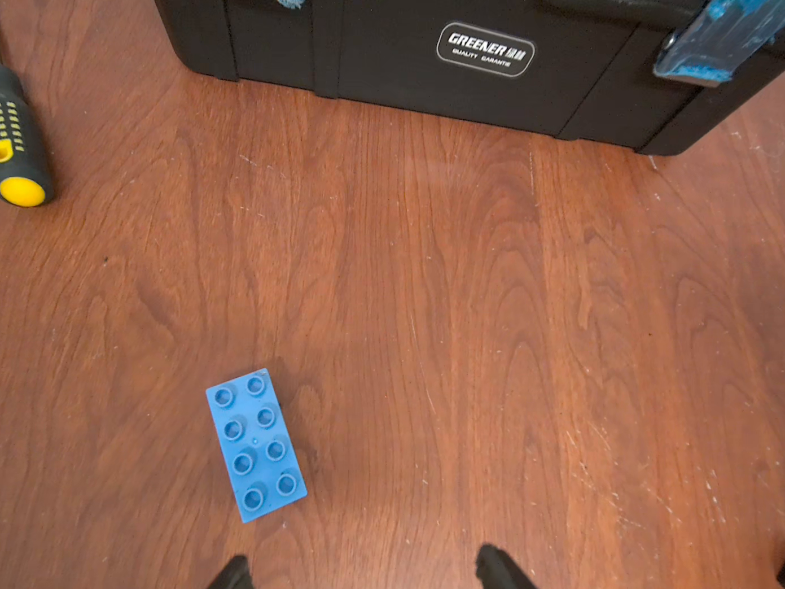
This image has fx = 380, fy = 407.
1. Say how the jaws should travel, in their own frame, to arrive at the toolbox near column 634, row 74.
15.8 cm right, then 12.1 cm up, then 21.2 cm forward
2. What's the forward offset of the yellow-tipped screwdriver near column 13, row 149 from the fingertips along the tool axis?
about 15.9 cm
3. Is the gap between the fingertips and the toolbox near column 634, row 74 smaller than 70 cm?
yes
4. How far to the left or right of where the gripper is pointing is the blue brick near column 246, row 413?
6.3 cm left
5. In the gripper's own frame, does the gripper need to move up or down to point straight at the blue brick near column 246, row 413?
down
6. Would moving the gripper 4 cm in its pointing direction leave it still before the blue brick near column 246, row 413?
yes
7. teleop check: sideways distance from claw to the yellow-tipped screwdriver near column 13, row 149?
19.0 cm left
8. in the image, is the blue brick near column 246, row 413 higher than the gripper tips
yes
